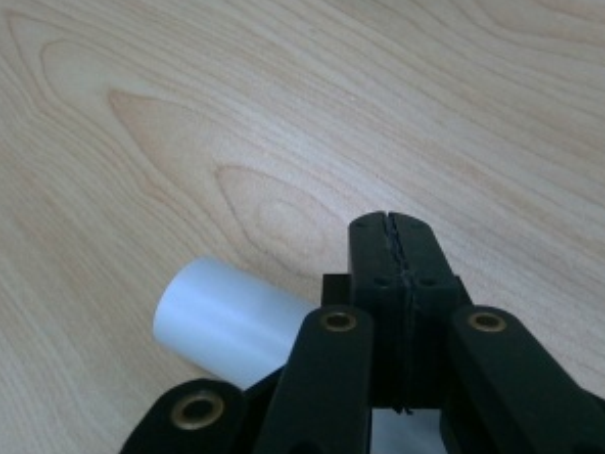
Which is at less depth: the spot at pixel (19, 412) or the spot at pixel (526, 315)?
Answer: That's the spot at pixel (526, 315).
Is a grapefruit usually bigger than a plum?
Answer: Yes, a grapefruit is usually much bigger than a plum.
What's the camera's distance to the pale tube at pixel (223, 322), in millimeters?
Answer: About 102 millimeters.
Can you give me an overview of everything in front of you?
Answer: My black gripper is in the lower part of the view, with its fingertips together and brass-coloured rings on its joints. A smooth white cylinder lies on its side, partly hidden behind the gripper. The surface beneath is light brown with a wood-grain pattern.
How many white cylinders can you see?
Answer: Just one
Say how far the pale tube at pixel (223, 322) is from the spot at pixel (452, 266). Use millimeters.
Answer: Somewhere around 62 millimeters.
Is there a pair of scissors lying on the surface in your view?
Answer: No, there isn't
